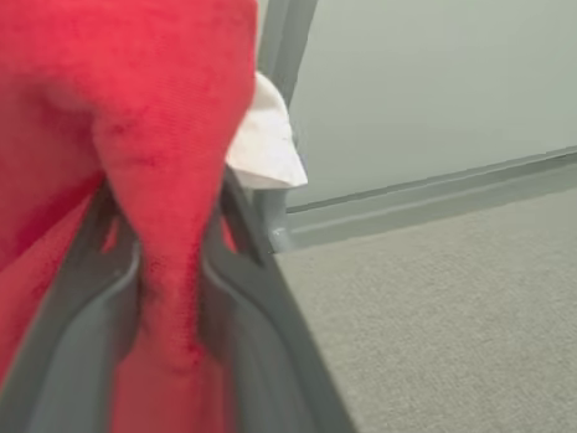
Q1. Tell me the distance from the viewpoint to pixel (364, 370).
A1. It's about 0.434 m away.

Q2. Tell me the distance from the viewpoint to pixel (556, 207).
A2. It's about 0.636 m away.

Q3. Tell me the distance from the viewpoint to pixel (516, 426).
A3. It's about 0.447 m away.

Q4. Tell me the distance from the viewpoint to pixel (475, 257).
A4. It's about 0.559 m away.

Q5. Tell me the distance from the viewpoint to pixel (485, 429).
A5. It's about 0.437 m away.

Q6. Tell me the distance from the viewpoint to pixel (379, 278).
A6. It's about 0.504 m away.

